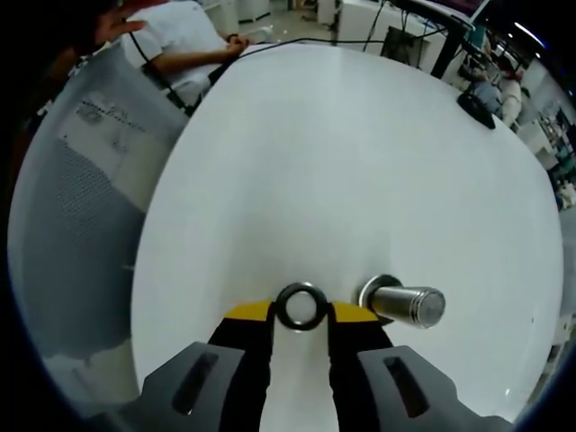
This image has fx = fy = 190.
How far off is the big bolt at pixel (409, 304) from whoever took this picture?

Approx. 6.6 cm

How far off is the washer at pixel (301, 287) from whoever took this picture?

Approx. 12.3 cm

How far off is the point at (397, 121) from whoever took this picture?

Approx. 17.3 cm

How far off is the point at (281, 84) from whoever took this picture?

Approx. 19.6 cm

